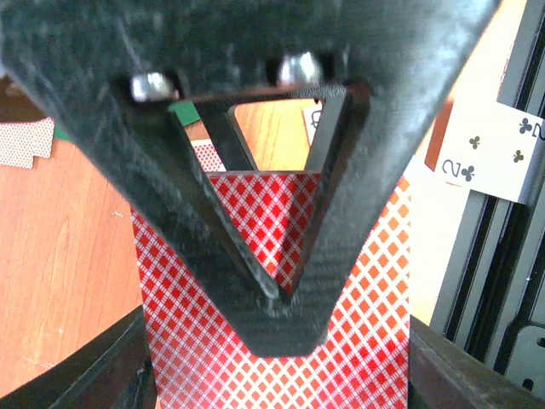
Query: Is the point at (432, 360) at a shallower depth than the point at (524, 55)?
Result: yes
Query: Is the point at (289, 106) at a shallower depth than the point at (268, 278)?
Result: no
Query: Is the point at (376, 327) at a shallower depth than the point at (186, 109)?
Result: yes
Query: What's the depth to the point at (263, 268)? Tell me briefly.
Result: About 0.073 m.
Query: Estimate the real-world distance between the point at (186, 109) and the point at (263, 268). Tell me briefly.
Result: Approximately 0.239 m.
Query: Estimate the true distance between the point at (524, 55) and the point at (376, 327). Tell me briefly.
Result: Just about 0.257 m.
